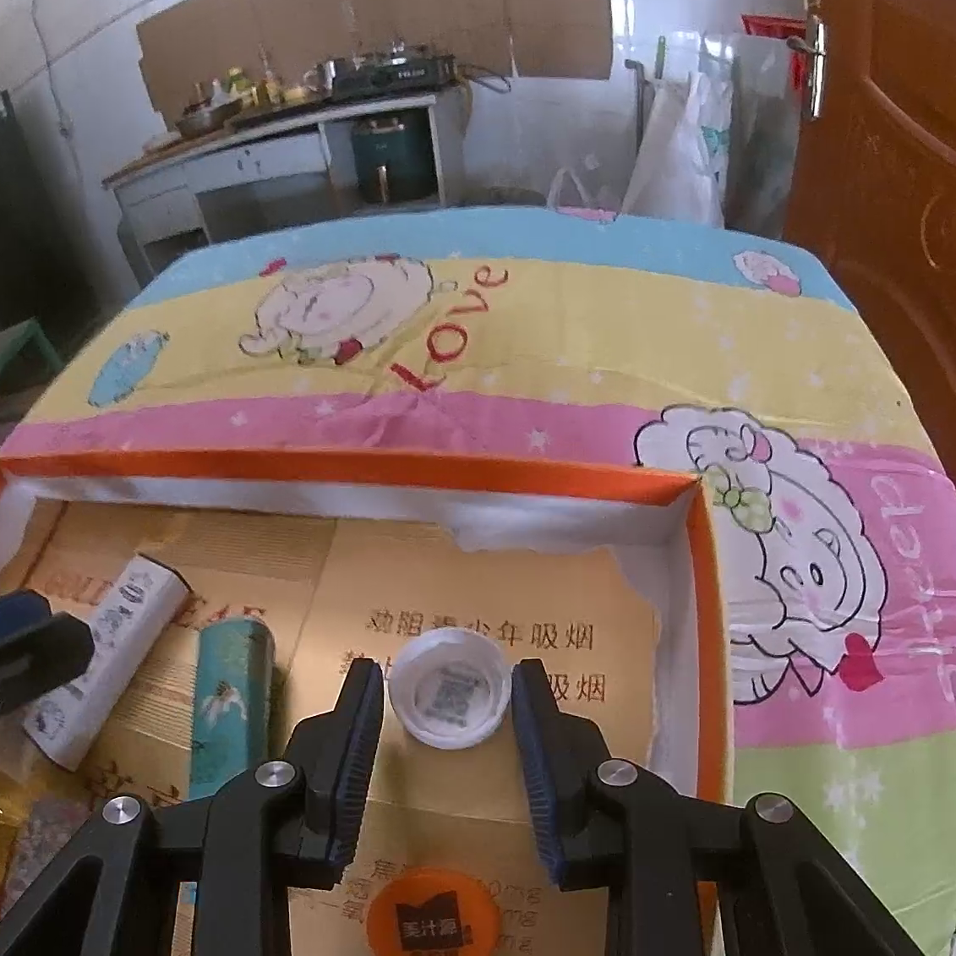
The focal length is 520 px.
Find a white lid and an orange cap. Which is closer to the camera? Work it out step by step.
White lid: at (449, 683), depth ≈ 12.9 cm
Orange cap: at (434, 920), depth ≈ 9.1 cm
Comparison: 9.1 < 12.9
Answer: orange cap
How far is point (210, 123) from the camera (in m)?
1.137
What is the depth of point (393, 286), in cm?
26.8
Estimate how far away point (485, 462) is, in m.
0.141
